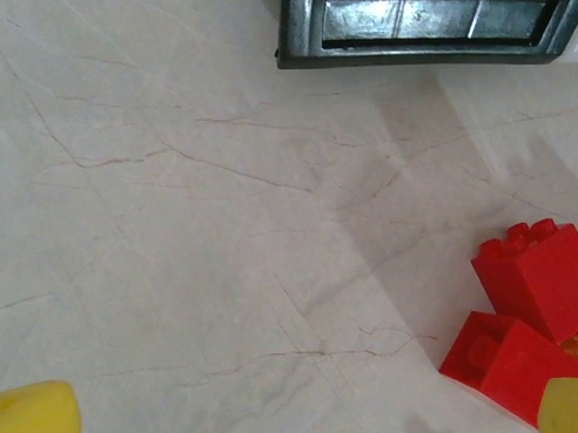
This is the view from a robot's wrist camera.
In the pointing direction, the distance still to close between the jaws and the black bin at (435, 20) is 12 cm.
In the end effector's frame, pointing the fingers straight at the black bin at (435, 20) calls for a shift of 5 cm to the right and 7 cm up.
